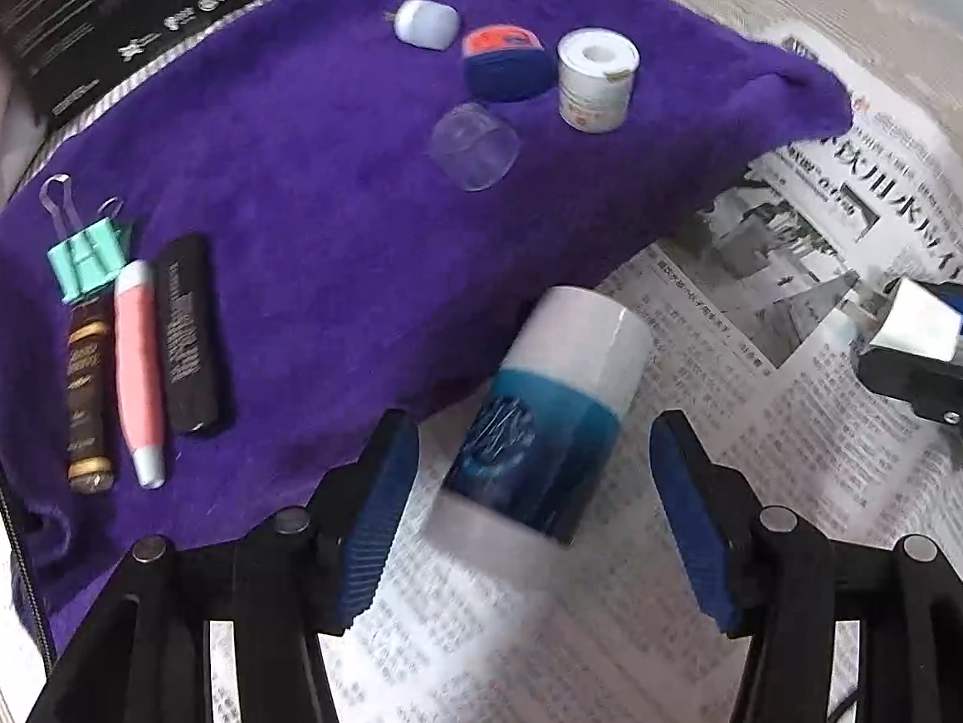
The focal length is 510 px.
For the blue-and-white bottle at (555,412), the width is 3.4 cm.
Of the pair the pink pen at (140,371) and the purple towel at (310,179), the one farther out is the purple towel.
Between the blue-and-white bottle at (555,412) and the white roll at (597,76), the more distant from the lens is the white roll.
